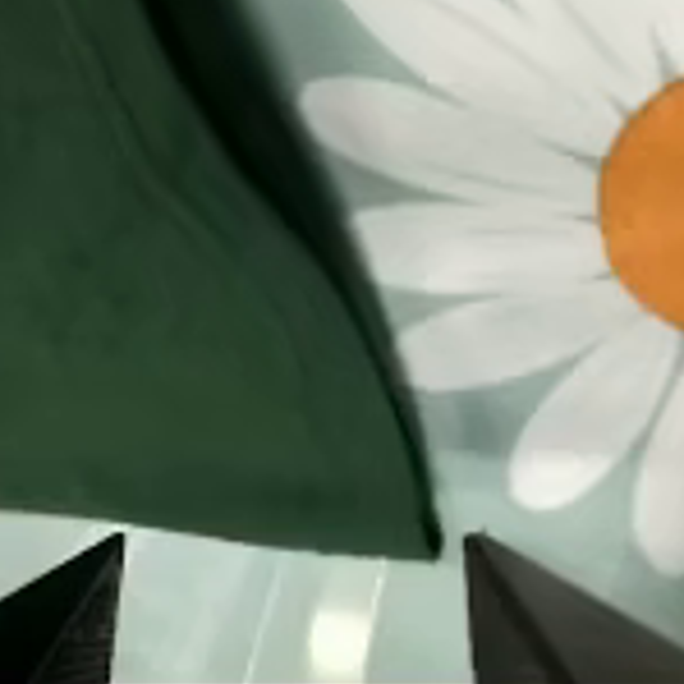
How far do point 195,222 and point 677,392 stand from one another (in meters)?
0.079

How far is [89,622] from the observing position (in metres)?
0.165

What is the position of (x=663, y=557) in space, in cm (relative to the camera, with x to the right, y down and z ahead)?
(5.3, 3.5, 17.5)

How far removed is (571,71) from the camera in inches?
5.29

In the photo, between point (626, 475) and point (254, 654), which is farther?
point (254, 654)

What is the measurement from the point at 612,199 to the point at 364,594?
0.105 m

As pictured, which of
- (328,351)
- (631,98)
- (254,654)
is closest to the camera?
(631,98)

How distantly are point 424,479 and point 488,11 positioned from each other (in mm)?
85

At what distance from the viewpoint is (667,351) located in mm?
152

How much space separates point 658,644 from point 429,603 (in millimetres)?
68

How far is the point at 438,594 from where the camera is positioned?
0.670 ft

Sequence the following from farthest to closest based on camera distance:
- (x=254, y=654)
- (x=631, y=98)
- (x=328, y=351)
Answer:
(x=254, y=654), (x=328, y=351), (x=631, y=98)

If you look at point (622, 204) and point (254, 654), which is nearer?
point (622, 204)

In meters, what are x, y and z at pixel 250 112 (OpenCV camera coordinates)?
(-0.014, -0.034, 0.158)

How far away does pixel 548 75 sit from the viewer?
0.446ft

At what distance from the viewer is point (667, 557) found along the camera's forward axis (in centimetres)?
17.5

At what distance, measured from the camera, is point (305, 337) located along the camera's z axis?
0.178m

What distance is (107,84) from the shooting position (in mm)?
161

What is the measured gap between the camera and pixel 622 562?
0.589ft

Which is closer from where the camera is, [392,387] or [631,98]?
[631,98]

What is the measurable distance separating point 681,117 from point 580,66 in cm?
1.4

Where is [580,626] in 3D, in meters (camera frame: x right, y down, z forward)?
(0.034, 0.041, 0.152)
